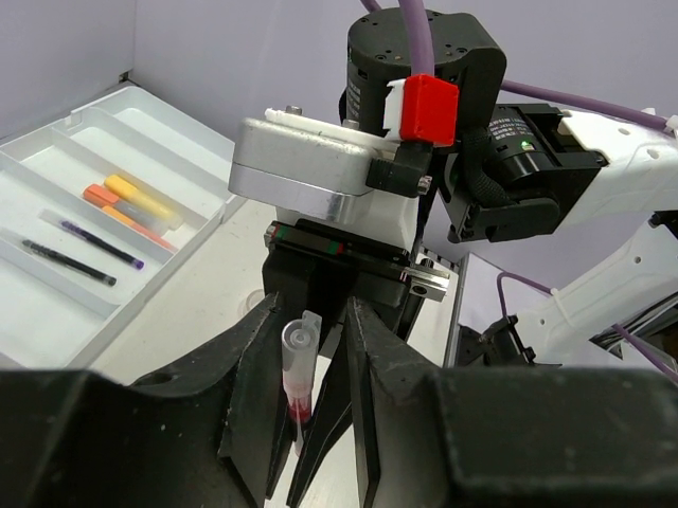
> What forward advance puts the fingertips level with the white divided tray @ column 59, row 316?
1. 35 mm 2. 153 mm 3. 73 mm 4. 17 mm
2. 153 mm
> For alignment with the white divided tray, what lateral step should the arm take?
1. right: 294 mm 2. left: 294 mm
2. left: 294 mm
